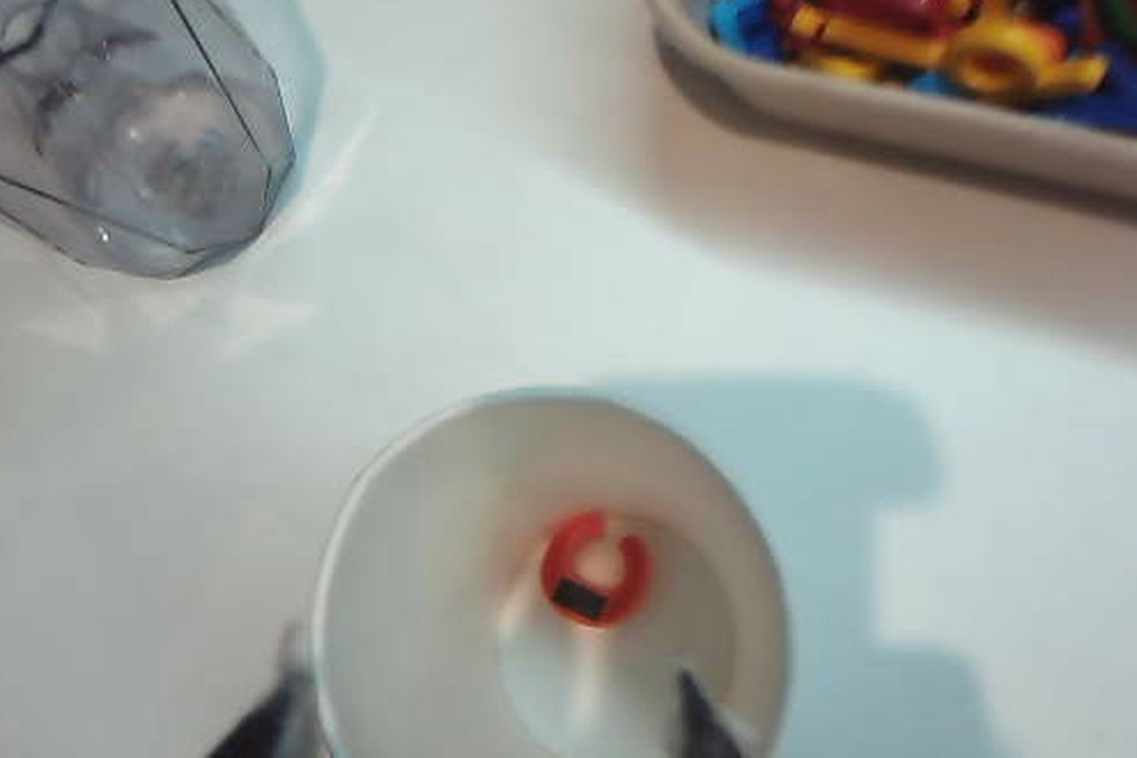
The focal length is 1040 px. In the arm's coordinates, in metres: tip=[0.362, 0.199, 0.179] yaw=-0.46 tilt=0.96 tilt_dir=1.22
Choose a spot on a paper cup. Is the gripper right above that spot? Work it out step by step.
Paper cup: at (552, 637)
Going straight down, the gripper lands at: (640, 708)
Error right in the picture: about -0.021 m
Error up in the picture: about 0.014 m
Picture right, in the arm's axes = (cos(yaw), sin(yaw)) = (cos(-0.46), sin(-0.46)) = (0.896, -0.444)
Picture up, in the arm's axes = (-sin(yaw), cos(yaw)) = (0.444, 0.896)
Move = error right * picture right + error up * picture up = -0.021 * (0.896, -0.444) + 0.014 * (0.444, 0.896) = (-0.013, 0.022) m
Target = tip + move = (0.362, 0.199) + (-0.013, 0.022) = (0.349, 0.221) m
Length of the move = sqrt((-0.013)^2 + 0.022^2) = 0.026 m
Lined up (within 0.02 m)? 0.026 >= 0.02, so no
